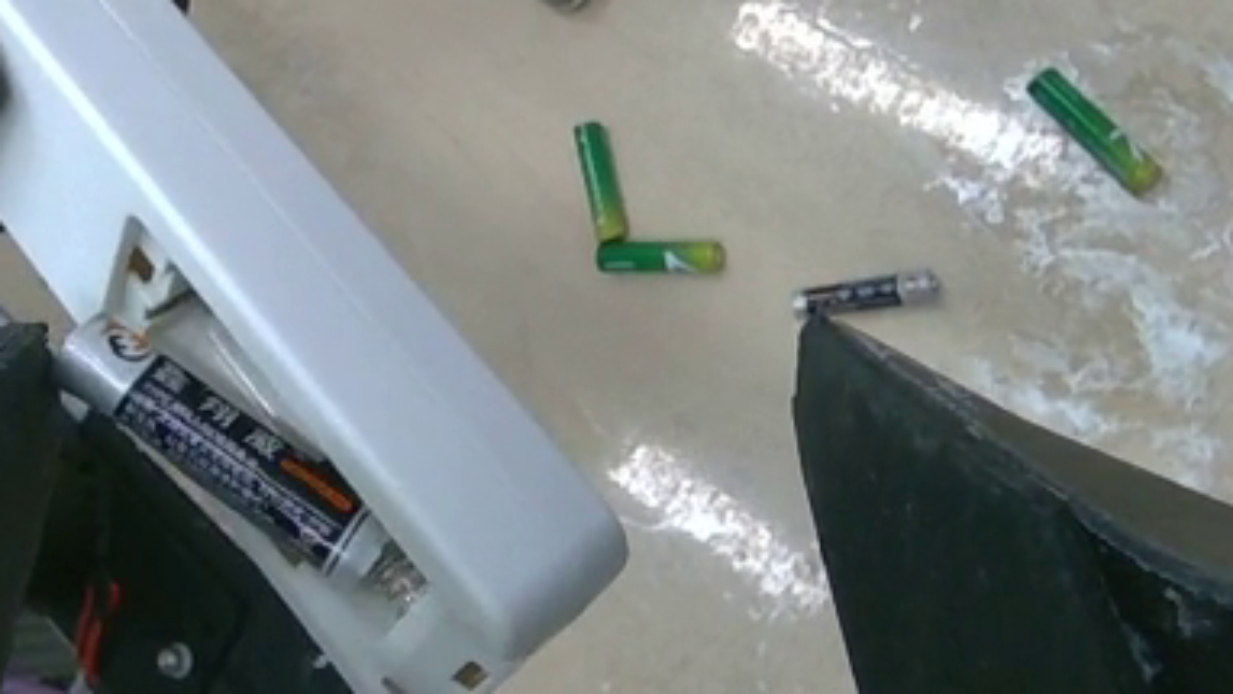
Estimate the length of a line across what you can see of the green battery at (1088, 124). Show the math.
Actual size: about 4.3 cm
Edges: (1037, 75), (1151, 185)
Size in pixels = sqrt((1151 - 1037)^2 + (185 - 75)^2) = 158 px
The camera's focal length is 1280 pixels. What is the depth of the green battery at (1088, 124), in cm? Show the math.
Depth = focal length * actual size / size in pixels = 1280 * 4.3 / 158 = 34.8 cm
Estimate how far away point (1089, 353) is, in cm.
35.3
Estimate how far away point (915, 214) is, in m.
0.388
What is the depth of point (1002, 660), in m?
0.094
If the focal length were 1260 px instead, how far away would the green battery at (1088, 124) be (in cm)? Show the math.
Depth = focal length * actual size / size in pixels = 1260 * 4.3 / 158 = 34.3 cm
